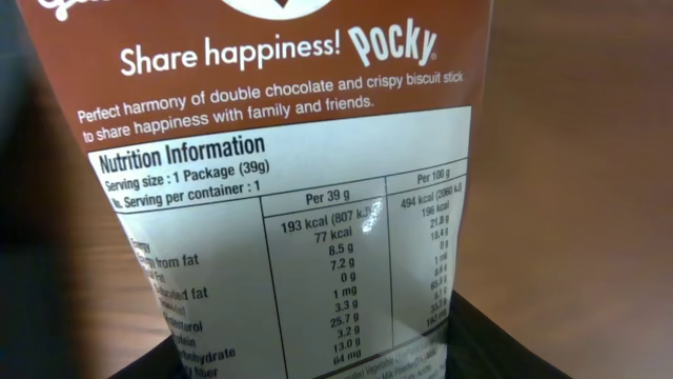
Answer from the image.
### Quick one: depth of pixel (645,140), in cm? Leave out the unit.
25.0

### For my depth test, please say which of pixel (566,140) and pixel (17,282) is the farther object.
pixel (17,282)

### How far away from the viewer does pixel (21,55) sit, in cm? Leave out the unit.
29.7

